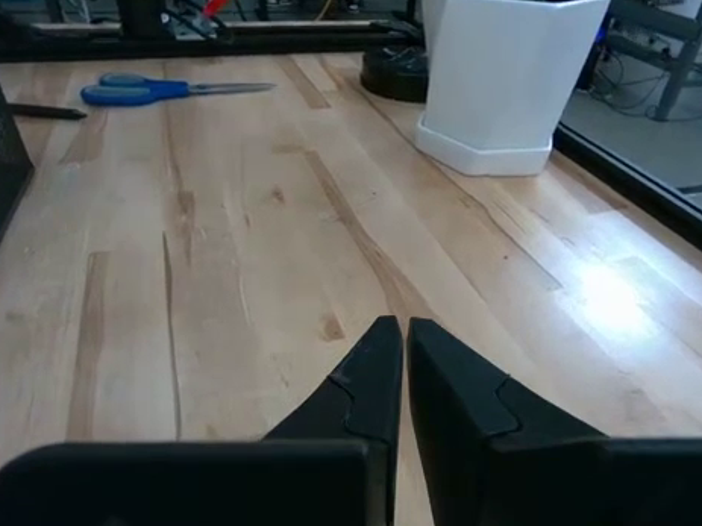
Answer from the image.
Query: Would the blue-handled scissors at pixel column 172, row 91 be farther from the viewpoint than the spot at pixel column 213, row 399? (yes/no)
Result: yes
Query: Give the depth of the spot at pixel column 652, row 112 relative to the camera. [mm]
Result: 2628 mm, roughly.
Query: The spot at pixel column 120, row 109 vs the spot at pixel column 226, row 225, which is nearer the lens?
Result: The spot at pixel column 226, row 225 is closer.
